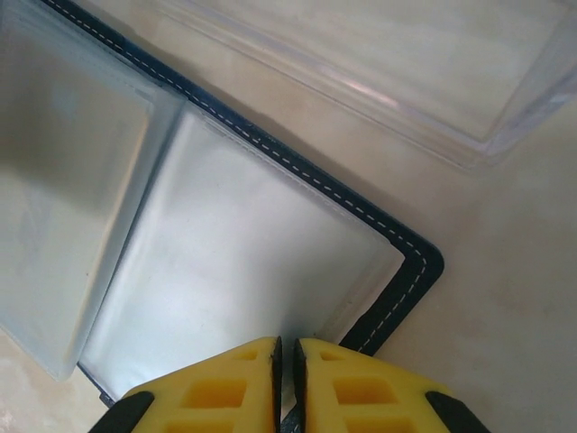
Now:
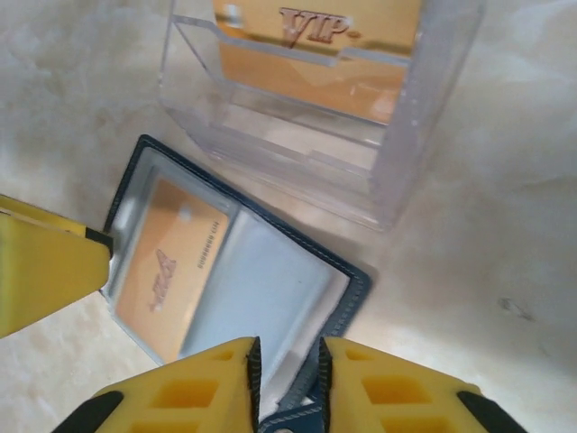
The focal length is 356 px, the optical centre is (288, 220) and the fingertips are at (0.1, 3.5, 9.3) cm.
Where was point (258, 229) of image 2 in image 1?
[220, 149]
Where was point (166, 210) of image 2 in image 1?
[27, 92]
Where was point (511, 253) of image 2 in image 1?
out of view
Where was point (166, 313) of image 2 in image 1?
[42, 281]
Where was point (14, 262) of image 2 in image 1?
out of view
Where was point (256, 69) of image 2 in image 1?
out of view
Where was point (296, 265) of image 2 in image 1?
[302, 218]
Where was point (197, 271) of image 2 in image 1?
[94, 213]
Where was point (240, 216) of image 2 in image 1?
[185, 123]
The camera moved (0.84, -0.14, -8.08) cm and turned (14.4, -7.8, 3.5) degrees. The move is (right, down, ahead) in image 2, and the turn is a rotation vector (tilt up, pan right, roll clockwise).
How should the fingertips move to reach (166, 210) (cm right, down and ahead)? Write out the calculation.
Match in image 1: (27, 92)
Lens distortion: small
Corrected for the turn = (27, 92) rotated by (-14.4, 7.8, -3.5) degrees = (101, 205)
Shift in x = 101 - 166 = -65 px
Pixels from centre = 101 - 288 = -187 px
Depth = (focal length × move right - pixels from centre × move ahead) / shift = (356 × 0.84 - (-187) × (-8.08)) / (-65) = (299.04 - 1510.96) / (-65) = -1211.92 / (-65) = 18.6 cm
Right of the camera = (x - centre x) × depth / focal length = (166 - 288) × 18.6 / 356 = -6.4 cm
Down from the camera = (y - centre y) × depth / focal length = (210 - 220) × 18.6 / 356 = -0.5 cm
Offset = (right, down, depth) - fingertips = (-6.4, -0.5, 18.6) - (0.1, 3.5, 9.3) = (-6.5, -4.0, 9.3) cm
Would closing now pinch that exact spot? no
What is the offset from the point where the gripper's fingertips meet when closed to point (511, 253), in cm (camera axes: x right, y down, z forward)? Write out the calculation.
Match in image 1: out of view, so can't triangulate
Estimated depth ≈ 12.9 cm
Right of the camera = (x - centre x) × depth / focal length = (511 - 288) × 12.9 / 356 = 8.1 cm
Down from the camera = (y - centre y) × depth / focal length = (253 - 220) × 12.9 / 356 = 1.2 cm
Offset = (right, down, depth) - fingertips = (8.1, 1.2, 12.9) - (0.1, 3.5, 9.3) = (8.0, -2.3, 3.6) cm
Would closing now pinch that exact spot? no
